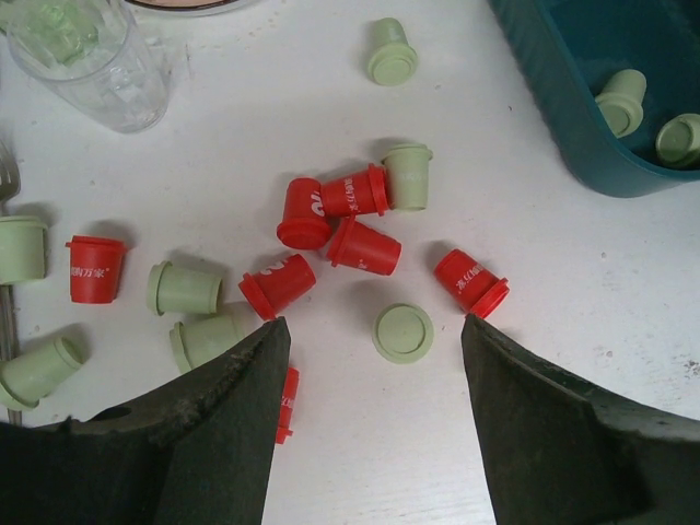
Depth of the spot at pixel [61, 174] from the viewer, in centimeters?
31.6 centimeters.
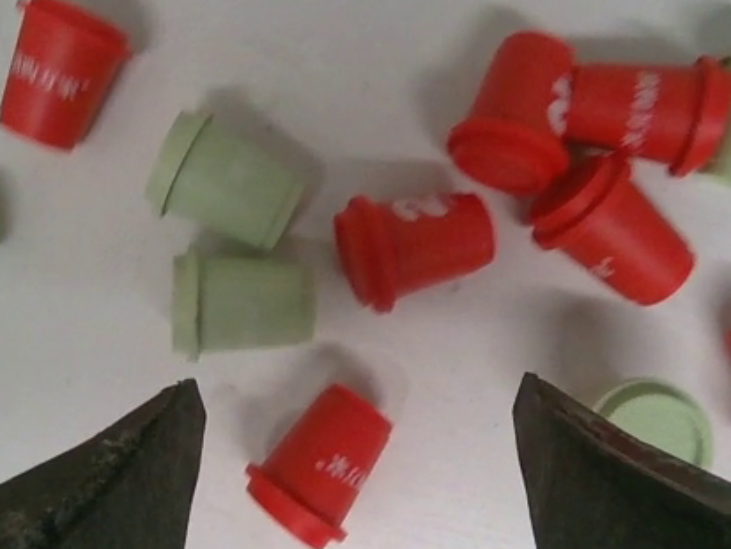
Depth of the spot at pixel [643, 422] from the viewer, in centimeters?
19.0 centimeters.
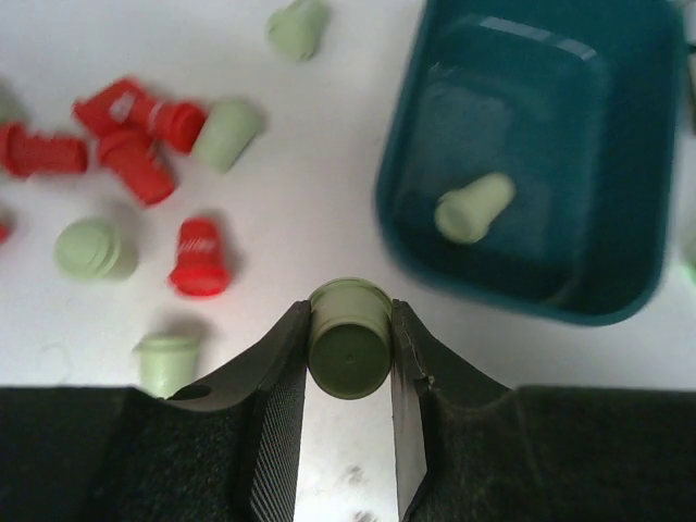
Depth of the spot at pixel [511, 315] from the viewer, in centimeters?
28.3 centimeters.
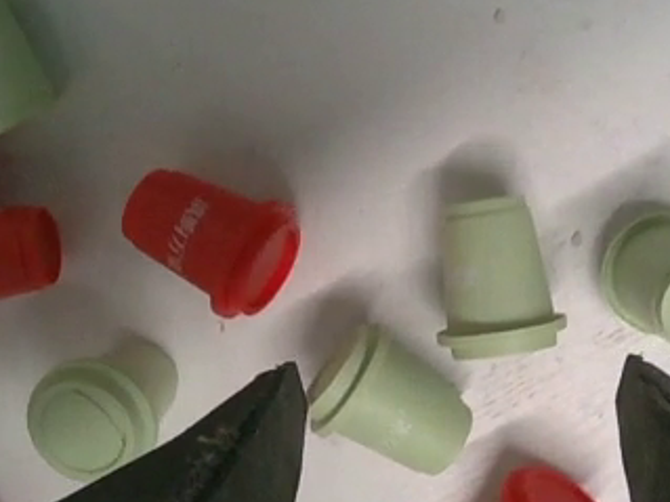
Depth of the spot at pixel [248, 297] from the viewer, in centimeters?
23.1 centimeters.
